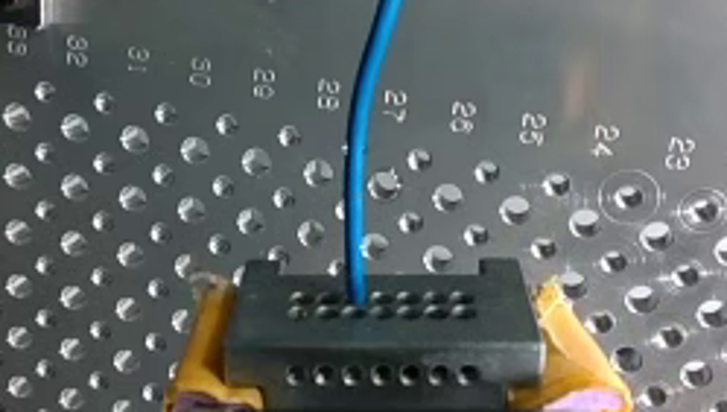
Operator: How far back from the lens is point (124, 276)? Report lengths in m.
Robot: 0.293
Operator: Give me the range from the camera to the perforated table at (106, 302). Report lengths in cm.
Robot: 29.8
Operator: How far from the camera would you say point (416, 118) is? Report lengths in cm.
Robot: 25.4
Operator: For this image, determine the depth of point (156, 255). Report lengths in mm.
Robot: 287
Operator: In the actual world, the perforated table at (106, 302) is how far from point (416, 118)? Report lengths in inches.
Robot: 4.9
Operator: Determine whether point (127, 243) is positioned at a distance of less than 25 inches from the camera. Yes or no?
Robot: yes
